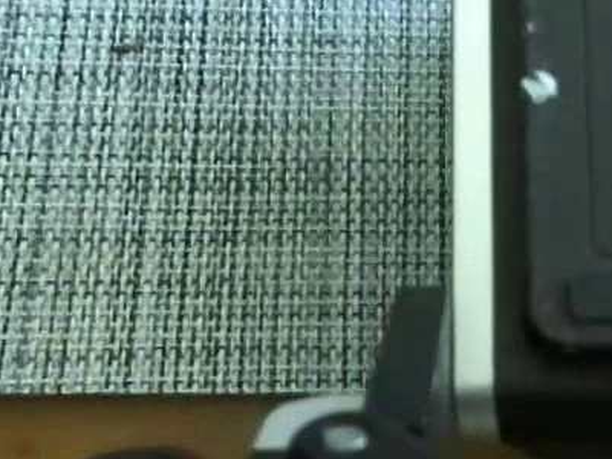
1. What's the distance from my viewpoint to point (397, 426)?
about 0.123 m
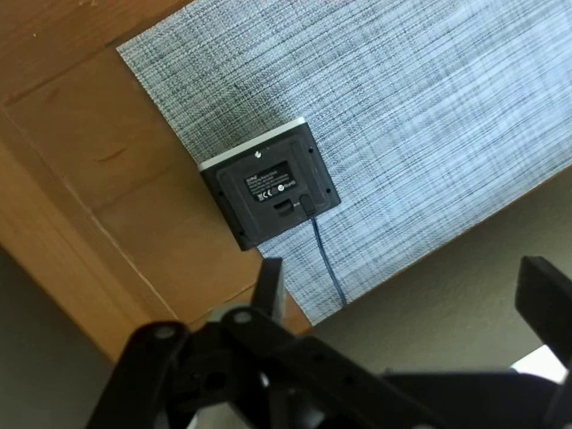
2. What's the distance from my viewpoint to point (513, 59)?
about 0.426 m
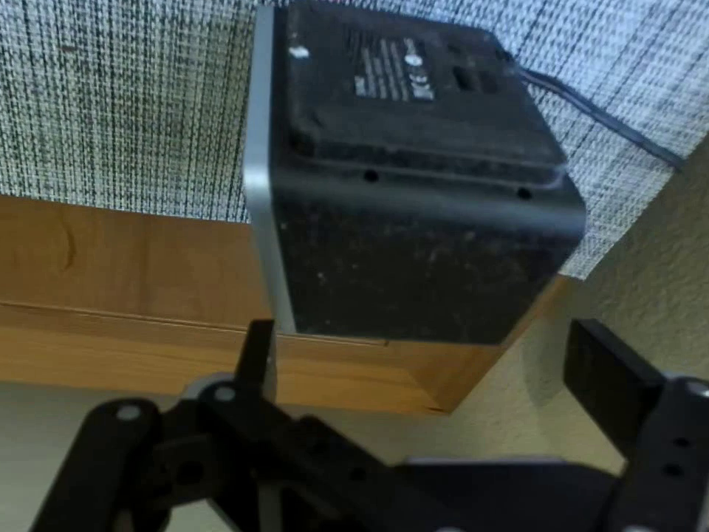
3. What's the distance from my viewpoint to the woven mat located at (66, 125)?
about 0.204 m
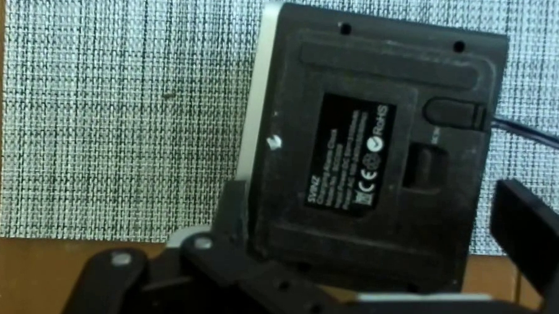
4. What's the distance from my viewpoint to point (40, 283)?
about 0.219 m
